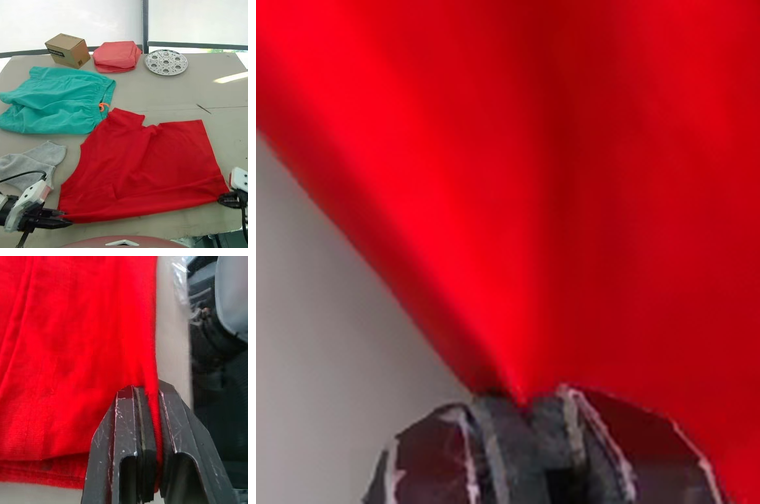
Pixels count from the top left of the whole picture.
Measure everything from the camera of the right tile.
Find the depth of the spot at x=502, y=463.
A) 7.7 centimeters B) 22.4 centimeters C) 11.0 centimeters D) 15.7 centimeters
A

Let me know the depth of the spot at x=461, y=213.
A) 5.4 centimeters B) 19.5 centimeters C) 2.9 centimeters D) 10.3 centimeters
D

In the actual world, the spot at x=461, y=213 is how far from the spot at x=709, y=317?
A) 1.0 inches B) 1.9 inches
A

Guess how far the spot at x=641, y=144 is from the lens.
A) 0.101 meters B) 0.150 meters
A

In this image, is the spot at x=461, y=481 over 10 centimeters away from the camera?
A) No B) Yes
A

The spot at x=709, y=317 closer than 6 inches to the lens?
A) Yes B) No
A

